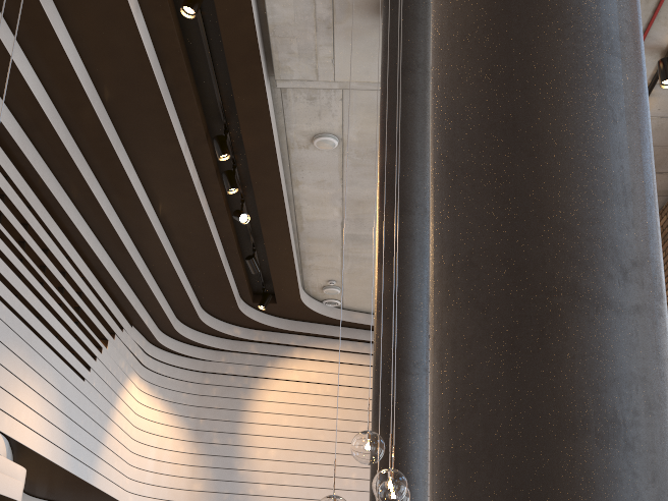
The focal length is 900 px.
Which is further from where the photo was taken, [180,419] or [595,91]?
[180,419]

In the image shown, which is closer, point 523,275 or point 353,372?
point 523,275

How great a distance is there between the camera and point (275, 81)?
8.20 m

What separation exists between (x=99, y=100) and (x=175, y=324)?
5416mm

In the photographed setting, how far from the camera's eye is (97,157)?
873 cm

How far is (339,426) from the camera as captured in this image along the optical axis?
13756mm

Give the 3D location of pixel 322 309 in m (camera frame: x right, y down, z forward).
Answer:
(-0.18, 0.90, 13.70)

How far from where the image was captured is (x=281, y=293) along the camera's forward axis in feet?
42.5

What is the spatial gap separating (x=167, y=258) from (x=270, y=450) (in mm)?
3946

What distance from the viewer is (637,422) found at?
124cm

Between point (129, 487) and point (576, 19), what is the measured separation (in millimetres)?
11649

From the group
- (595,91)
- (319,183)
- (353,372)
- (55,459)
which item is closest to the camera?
(595,91)

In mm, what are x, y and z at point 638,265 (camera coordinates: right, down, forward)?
(455, 23, 1349)

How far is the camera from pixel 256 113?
858cm

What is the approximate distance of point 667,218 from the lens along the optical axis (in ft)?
33.8

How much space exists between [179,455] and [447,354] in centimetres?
1224

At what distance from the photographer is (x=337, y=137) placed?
30.6 feet

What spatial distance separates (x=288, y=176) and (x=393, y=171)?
3826 millimetres

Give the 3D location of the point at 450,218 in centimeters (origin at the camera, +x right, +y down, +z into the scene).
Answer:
(19, -5, 145)

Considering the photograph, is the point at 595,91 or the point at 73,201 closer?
the point at 595,91

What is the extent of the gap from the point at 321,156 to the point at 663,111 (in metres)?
3.41

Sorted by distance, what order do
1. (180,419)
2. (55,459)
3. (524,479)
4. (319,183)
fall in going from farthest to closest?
(180,419), (319,183), (55,459), (524,479)

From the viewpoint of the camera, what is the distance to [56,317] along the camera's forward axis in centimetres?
927
